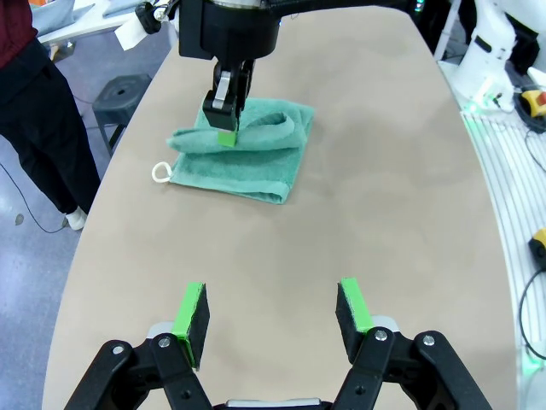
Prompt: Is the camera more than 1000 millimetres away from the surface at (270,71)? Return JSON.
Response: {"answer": false}

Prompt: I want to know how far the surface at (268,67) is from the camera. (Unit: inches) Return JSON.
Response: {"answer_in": 21.6}

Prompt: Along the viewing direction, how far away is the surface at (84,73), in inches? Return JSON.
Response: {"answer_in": 83.2}

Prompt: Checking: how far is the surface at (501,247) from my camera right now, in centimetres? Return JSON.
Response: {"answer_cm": 35.3}

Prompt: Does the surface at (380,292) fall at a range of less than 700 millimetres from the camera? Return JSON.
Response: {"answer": true}

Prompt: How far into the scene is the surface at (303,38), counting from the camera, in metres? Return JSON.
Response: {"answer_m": 0.608}

